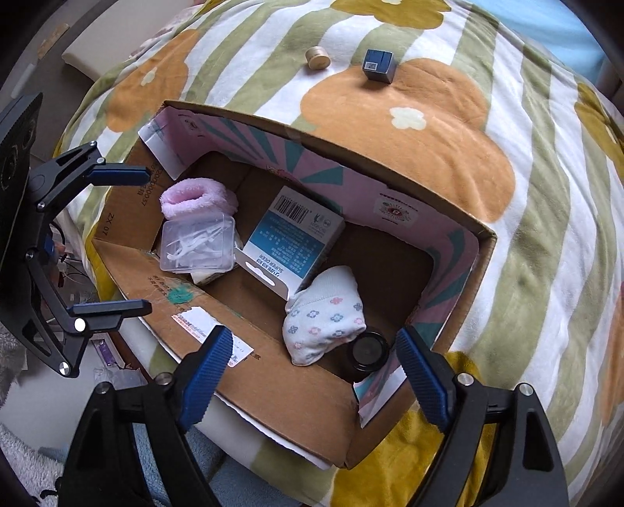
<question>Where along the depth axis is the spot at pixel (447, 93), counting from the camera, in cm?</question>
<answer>About 20.2 cm.</answer>
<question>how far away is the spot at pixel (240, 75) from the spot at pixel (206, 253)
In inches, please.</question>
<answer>About 12.4 in.</answer>
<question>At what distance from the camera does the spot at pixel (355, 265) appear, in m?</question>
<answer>About 0.209 m.</answer>
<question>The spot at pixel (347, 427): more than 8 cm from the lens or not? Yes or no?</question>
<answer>Yes.</answer>
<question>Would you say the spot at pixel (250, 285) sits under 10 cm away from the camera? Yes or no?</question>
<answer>No.</answer>
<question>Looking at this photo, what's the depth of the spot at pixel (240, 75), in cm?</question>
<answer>About 30.3 cm.</answer>
